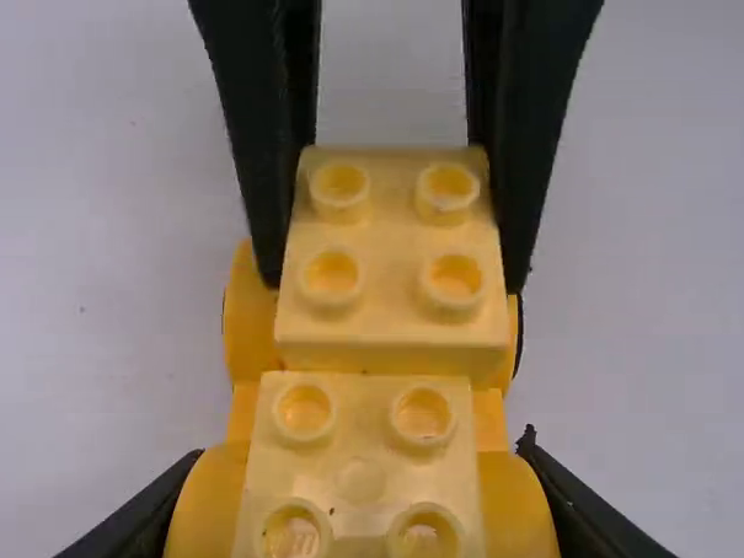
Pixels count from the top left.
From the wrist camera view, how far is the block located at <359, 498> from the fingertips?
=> approximately 3.3 cm
